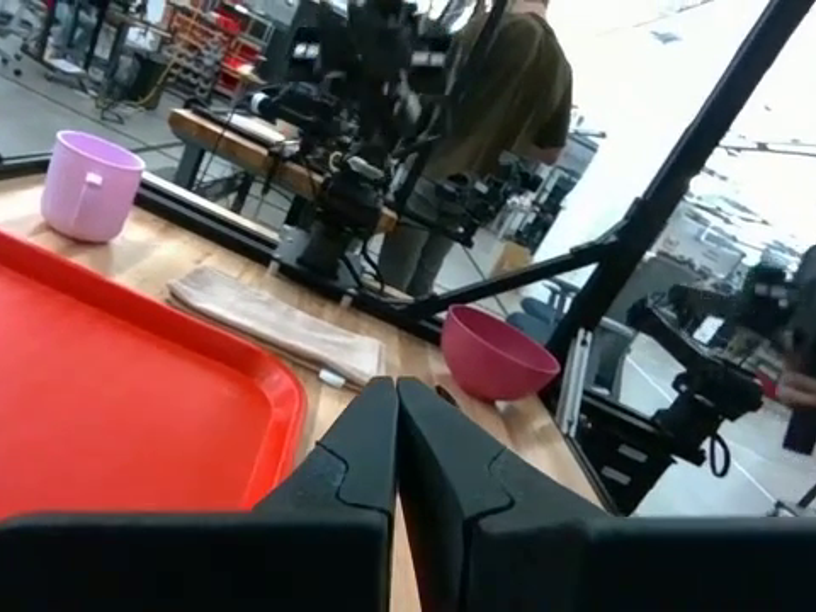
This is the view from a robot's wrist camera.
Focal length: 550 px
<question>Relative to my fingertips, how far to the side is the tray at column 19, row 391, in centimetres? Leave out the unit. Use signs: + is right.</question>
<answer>-21.9</answer>
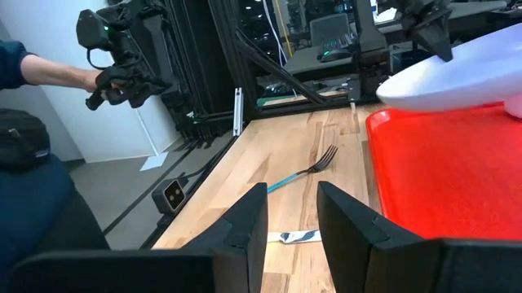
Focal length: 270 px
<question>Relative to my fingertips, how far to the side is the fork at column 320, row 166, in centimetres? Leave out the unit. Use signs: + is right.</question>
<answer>+9.0</answer>
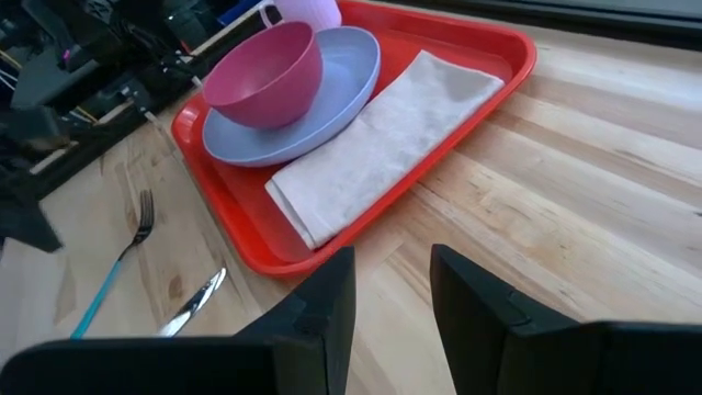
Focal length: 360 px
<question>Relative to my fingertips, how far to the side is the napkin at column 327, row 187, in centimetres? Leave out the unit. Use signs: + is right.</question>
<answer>-4.0</answer>
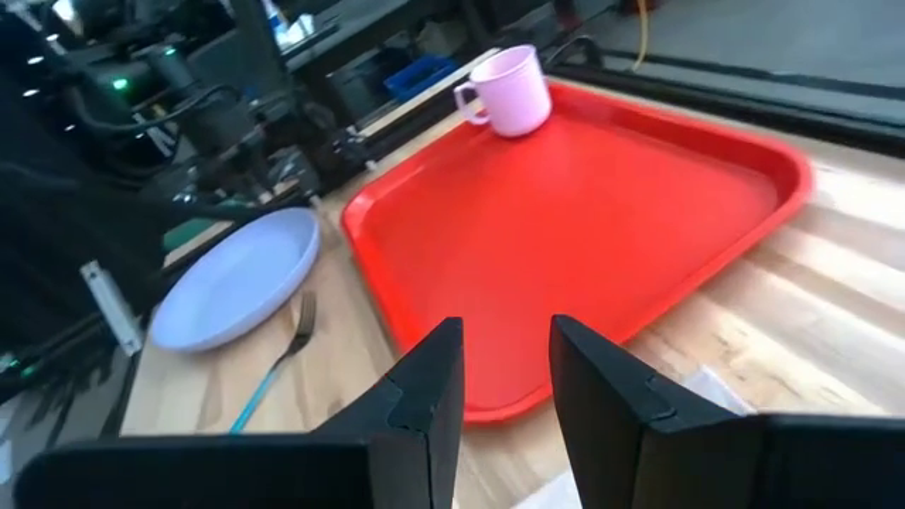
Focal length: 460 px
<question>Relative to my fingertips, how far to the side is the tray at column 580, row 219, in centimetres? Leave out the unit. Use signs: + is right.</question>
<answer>+10.5</answer>
